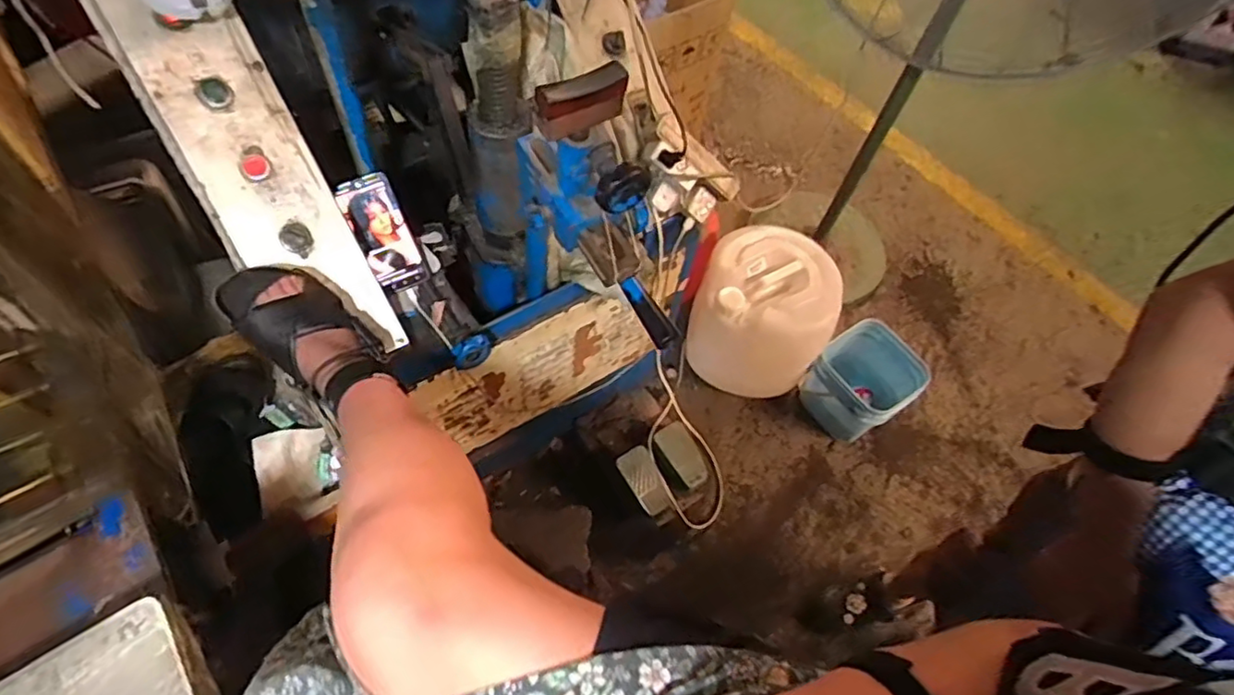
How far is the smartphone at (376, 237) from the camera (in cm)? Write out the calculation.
Opposite edges: (356, 178), (409, 284)
Real size across the line of sight ≈ 16.4 cm
Size in pixels = √((409 − 356)² + (284 − 178)²) = 119 px
Focal length ≈ 630 px
Depth = focal length × real size ÷ size in pixels = 630 × 16.4 ÷ 119 = 86.8 cm
